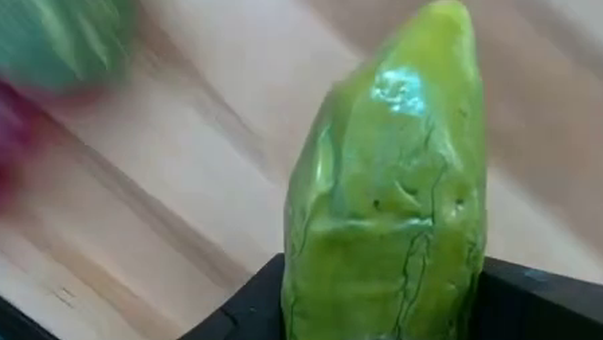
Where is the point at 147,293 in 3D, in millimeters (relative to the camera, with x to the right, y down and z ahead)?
(-64, 52, 182)

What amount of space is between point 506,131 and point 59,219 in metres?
0.17

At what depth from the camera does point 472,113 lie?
76mm

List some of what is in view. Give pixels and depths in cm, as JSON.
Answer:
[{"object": "green vegetable", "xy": [384, 246], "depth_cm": 7.1}]

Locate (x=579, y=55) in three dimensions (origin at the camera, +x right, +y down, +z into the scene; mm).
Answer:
(80, -33, 124)

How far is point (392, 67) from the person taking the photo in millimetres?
74

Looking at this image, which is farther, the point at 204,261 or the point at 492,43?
the point at 204,261

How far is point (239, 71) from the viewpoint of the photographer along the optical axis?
0.481 ft

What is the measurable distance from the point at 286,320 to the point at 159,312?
12.5 cm

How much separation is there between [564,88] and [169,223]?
0.14 m

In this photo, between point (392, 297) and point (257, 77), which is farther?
point (257, 77)

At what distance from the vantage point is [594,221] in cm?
13.5

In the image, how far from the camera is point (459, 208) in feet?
0.24

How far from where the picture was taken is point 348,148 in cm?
7.2

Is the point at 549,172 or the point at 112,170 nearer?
the point at 549,172

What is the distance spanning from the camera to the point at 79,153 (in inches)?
6.64

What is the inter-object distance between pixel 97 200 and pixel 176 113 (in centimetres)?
5.1

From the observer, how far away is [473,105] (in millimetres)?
76
